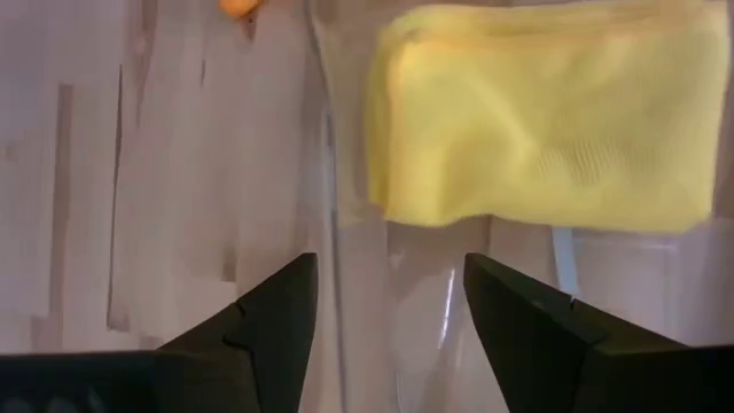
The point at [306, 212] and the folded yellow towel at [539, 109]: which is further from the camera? the point at [306, 212]
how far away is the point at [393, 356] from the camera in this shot 216 millimeters
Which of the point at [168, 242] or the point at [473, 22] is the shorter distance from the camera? the point at [473, 22]
